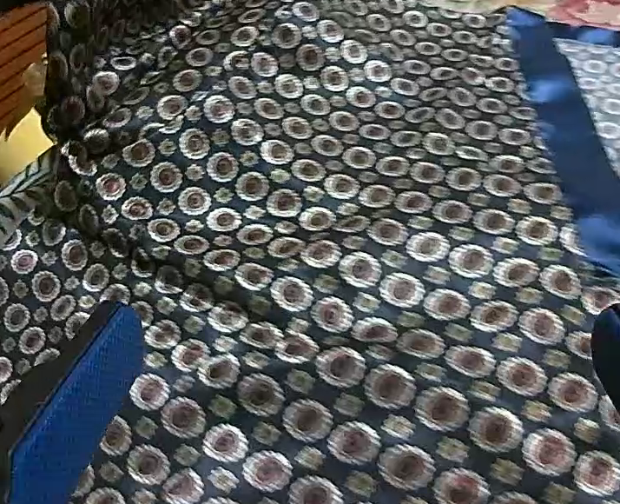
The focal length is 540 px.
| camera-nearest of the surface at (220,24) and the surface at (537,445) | surface at (537,445) |
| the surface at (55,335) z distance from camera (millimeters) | 245 |
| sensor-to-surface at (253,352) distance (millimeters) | 218 |
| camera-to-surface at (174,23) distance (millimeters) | 319 |
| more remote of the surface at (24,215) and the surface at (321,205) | surface at (24,215) |
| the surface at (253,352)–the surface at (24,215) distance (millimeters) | 199 |
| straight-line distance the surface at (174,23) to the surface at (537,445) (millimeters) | 309 |
